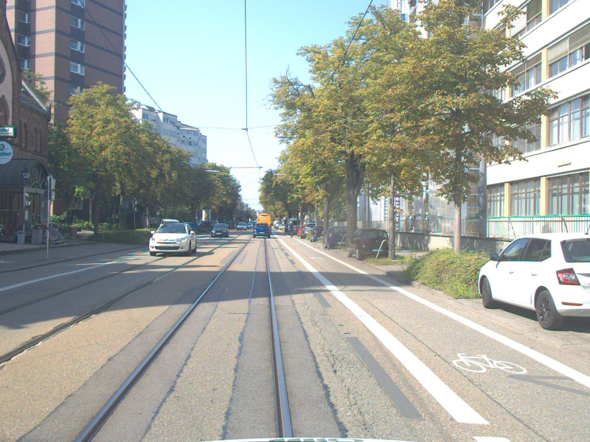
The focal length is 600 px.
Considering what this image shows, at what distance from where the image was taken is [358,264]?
990 inches

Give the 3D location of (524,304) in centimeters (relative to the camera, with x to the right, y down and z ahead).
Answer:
(398, 138, 1039)

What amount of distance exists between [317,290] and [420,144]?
960 centimetres

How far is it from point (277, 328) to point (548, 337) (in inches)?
159

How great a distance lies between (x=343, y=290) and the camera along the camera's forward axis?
47.1 ft

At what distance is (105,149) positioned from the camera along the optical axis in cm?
4422

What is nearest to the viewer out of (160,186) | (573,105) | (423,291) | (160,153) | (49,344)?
(49,344)

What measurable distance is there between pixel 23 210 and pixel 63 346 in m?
32.8

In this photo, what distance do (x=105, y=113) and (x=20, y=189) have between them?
11335 millimetres

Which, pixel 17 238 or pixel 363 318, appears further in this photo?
pixel 17 238

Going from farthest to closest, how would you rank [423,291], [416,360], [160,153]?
1. [160,153]
2. [423,291]
3. [416,360]

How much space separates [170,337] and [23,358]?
1965 mm

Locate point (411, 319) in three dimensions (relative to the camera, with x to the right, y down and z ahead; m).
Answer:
(1.96, 1.58, 10.10)

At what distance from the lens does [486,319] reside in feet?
34.8

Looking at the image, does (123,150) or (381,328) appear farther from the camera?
(123,150)

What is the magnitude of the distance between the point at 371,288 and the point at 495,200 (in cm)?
3596

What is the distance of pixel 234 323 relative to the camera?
9.28 m

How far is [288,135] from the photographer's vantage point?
4855 centimetres

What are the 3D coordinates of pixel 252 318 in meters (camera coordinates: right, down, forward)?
(-0.70, 1.52, 9.73)

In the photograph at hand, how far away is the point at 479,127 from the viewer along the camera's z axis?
14760 millimetres

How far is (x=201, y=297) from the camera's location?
12.4 meters

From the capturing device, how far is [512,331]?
9.35 m
